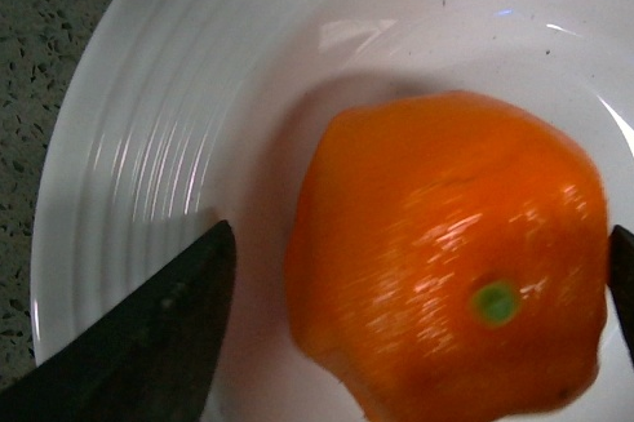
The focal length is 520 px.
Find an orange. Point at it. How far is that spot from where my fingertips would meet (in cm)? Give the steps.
Where the fingertips would meet: pixel (420, 241), depth ≈ 10.2 cm
Orange: pixel (444, 266), depth ≈ 8.3 cm
Ahead = object depth − fingertip depth = 8.3 − 10.2 = -1.9 cm
Right of the fingertips ≈ 0.2 cm
Down from the fingertips ≈ 0.1 cm
Straight-line distance = √(ahead² + right² + down²) = √((-1.9)² + 0.2² + 0.1²) = 1.9 cm
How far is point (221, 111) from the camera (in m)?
0.107
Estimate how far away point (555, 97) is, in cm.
14.7
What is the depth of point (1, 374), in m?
0.120
